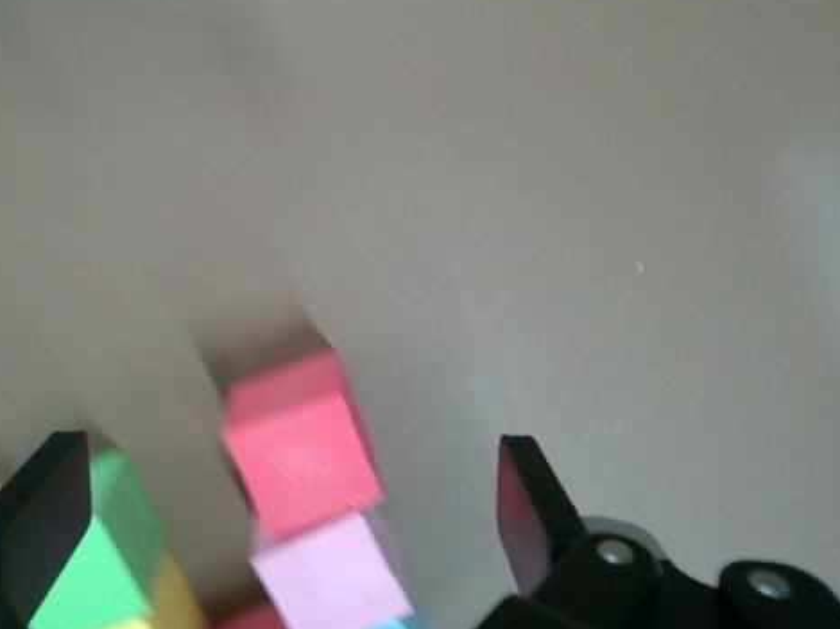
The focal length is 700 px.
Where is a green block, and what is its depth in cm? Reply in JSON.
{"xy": [106, 585], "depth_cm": 33.5}
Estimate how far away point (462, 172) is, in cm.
37.9
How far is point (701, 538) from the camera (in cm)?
42.1
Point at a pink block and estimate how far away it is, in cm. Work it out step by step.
Position in the image: (328, 579)
Opposite edges: (264, 585), (395, 567)
Apparent size = √((395 − 264)² + (585 − 567)²) = 132 px
Actual size ≈ 6.5 cm
Depth = focal length × actual size / apparent size = 700 × 6.5 / 132 = 34.5 cm
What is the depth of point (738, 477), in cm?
41.6
